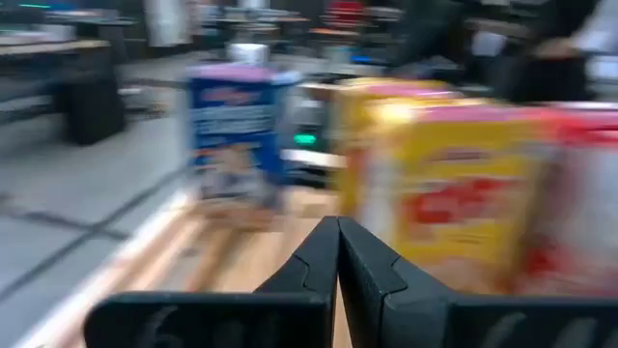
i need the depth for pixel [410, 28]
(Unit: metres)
0.322 m
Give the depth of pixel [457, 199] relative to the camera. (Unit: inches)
6.3 in
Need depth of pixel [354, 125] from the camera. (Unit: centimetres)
21.2 cm
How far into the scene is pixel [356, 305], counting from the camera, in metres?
0.077 m
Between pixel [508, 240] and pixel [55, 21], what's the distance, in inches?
158.4 in
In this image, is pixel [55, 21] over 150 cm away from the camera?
yes
